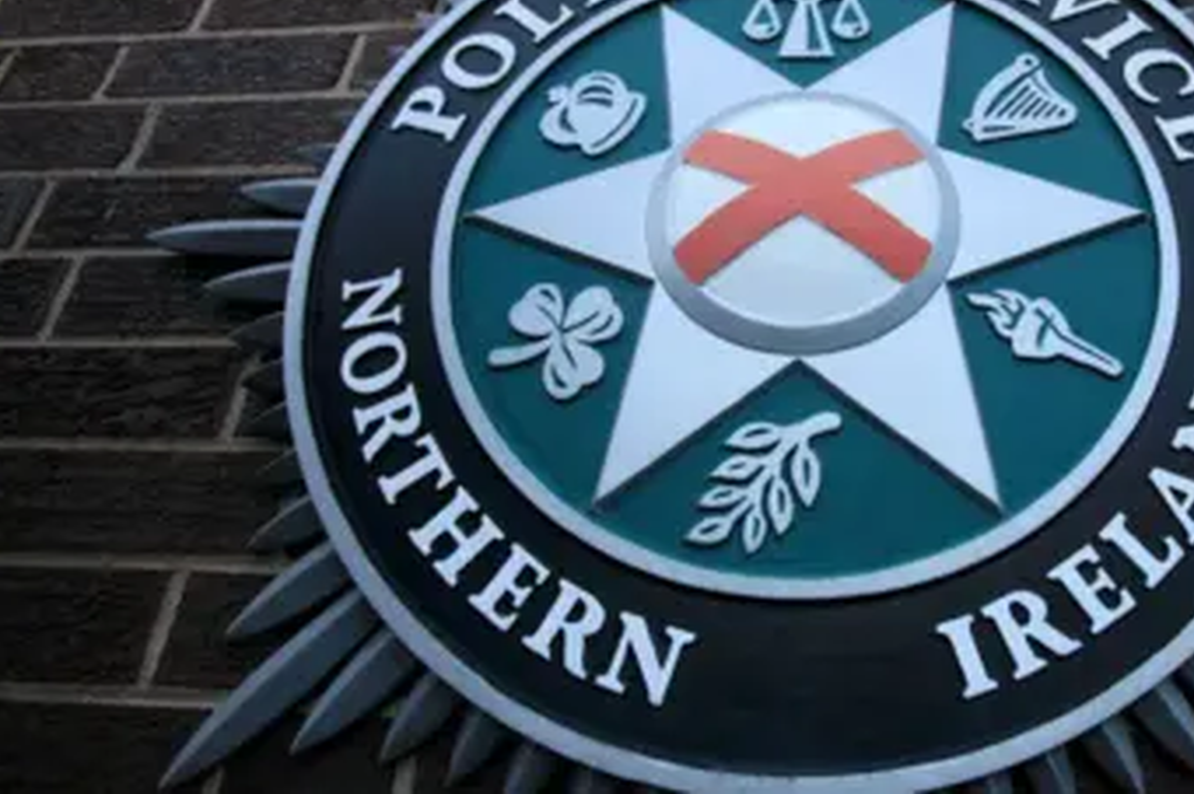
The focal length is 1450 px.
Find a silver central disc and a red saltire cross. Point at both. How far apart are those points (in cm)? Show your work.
Silver central disc: pixel (803, 222), depth ≈ 126.4 cm
Red saltire cross: pixel (803, 197), depth ≈ 127.7 cm
Gap across the image ≈ 2.2 cm
Depth gap = 127.7 - 126.4 = 1.3 cm
Total distance = sqrt(gap across the image^2 + depth gap^2) = sqrt(2.2^2 + 1.3^2) = 2.6 cm
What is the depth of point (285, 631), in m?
1.182
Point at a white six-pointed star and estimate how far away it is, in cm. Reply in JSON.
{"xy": [859, 372], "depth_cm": 120.1}
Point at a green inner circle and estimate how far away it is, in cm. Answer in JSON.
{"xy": [863, 449], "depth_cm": 117.4}
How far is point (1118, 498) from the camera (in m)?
1.157
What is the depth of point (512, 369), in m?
1.227
